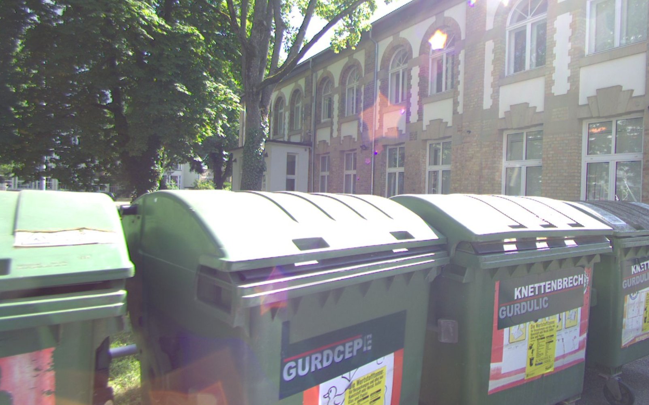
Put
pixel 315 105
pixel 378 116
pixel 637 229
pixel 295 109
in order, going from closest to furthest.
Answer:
pixel 637 229 → pixel 378 116 → pixel 315 105 → pixel 295 109

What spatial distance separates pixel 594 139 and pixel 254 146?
27.9ft

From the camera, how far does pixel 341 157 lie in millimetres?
17503

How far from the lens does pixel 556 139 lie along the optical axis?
30.3 ft

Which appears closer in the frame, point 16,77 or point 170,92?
point 170,92

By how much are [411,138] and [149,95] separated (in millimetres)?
8647

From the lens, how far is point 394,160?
1447 centimetres

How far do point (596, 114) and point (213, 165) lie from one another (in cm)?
3535

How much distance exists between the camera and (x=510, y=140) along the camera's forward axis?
36.3 ft

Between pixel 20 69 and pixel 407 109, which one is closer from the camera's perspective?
pixel 407 109

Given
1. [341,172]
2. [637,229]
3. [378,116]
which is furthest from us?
[341,172]

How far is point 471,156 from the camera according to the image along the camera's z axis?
11.2 metres

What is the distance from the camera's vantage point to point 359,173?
1580 centimetres

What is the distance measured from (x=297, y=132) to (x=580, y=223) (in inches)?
750

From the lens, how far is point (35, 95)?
13741 mm

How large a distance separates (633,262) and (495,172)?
843cm

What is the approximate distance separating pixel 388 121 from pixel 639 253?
12085 millimetres

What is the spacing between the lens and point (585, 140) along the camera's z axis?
9.05 meters

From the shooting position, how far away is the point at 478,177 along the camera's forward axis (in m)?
11.1

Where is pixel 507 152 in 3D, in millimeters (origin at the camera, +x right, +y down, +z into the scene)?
(5203, -1365, 11071)

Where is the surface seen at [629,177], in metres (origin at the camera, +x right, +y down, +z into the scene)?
(6.80, -0.53, 8.53)

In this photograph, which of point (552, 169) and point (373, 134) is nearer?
point (552, 169)

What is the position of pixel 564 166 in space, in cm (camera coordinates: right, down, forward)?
(563, -81, 904)
